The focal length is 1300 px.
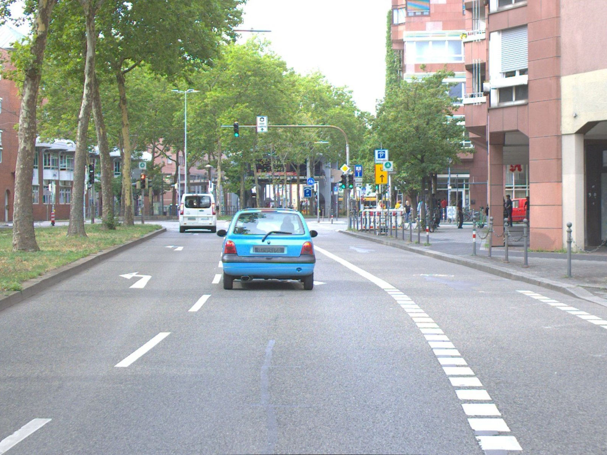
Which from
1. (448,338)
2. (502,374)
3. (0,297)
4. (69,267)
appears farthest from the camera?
(69,267)

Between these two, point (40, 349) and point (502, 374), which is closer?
point (502, 374)

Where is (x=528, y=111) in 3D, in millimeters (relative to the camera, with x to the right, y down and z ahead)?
(6245, -3198, 36047)

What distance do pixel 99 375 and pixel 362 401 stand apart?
2.60 meters

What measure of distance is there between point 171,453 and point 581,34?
91.8 feet

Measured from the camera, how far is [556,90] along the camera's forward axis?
1372 inches

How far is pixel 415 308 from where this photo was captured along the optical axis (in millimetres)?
18616

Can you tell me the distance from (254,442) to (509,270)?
67.5 ft

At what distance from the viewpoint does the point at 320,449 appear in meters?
8.21

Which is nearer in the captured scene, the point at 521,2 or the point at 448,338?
the point at 448,338

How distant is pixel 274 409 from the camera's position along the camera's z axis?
9677 mm

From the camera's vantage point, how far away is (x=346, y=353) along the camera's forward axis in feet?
42.8

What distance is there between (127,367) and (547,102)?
82.5ft

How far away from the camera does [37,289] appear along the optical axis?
19753 mm

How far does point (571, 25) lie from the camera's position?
113 feet

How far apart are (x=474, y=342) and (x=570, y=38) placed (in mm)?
21683

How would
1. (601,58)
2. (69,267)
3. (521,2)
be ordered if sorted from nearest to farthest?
(69,267)
(601,58)
(521,2)

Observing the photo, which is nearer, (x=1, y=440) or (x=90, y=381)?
(x=1, y=440)

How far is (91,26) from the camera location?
48.8 meters

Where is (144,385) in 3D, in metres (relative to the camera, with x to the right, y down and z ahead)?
(-1.34, 1.32, 10.95)

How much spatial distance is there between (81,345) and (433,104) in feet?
188

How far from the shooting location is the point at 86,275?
25.4 metres

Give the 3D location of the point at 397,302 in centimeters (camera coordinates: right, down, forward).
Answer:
(139, 111, 1933)
